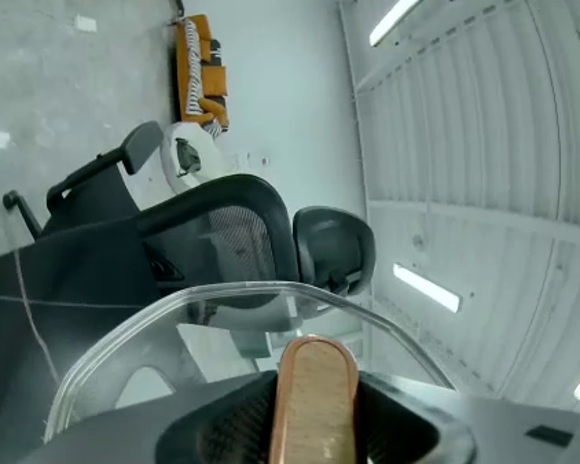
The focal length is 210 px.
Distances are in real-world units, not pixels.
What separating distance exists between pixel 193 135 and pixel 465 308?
12.043 ft

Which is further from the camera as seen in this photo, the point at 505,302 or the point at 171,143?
the point at 171,143

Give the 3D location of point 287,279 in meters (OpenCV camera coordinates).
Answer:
(-0.005, 0.090, 0.387)

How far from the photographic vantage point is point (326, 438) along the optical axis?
64mm

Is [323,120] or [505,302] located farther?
[323,120]

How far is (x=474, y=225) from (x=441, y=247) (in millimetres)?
551

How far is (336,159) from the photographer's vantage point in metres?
3.393

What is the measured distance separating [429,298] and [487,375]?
1234 millimetres

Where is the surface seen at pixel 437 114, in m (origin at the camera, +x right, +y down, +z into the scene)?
(1.544, -1.365, 1.852)

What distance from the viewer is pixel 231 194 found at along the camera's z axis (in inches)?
11.81

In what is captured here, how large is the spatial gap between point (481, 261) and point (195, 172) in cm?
325.4

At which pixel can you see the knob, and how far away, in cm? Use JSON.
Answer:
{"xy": [319, 418], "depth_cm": 7.2}

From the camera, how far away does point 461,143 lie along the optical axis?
64.52 inches

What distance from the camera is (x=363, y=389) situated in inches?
3.17

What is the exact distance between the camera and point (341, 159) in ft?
11.173

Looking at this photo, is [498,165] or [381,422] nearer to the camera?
[381,422]

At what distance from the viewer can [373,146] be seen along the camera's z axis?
3279 mm

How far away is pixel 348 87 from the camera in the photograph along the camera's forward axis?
126.51 inches
